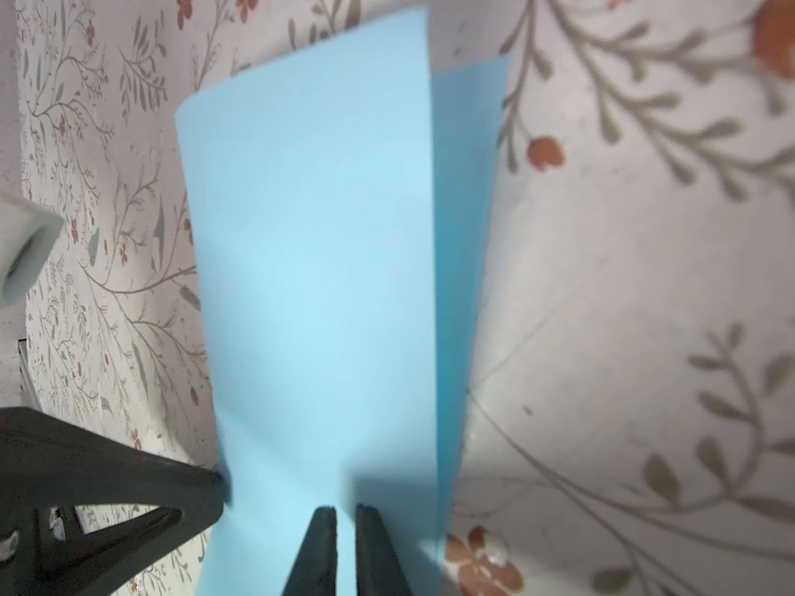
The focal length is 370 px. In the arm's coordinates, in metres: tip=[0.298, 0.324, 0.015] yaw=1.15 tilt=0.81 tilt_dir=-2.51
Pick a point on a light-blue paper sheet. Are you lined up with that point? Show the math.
Light-blue paper sheet: at (339, 151)
Where the gripper would land, going straight down: (360, 518)
Offset right in the picture ≈ -0.002 m
Offset up in the picture ≈ 0.088 m
Picture right, in the arm's axes = (cos(yaw), sin(yaw)) = (cos(1.15), sin(1.15)) = (0.408, 0.913)
Picture up, in the arm's axes = (-sin(yaw), cos(yaw)) = (-0.913, 0.408)
Move = offset right × picture right + offset up × picture up = -0.002 × (0.408, 0.913) + 0.088 × (-0.913, 0.408) = (-0.081, 0.034) m
Goal = tip + move = (0.298, 0.324) + (-0.081, 0.034) = (0.217, 0.358) m
Length of the move = √((-0.081)² + 0.034²) = 0.088 m
Lined up (within 0.02 m)? 0.088 ≥ 0.02, so no
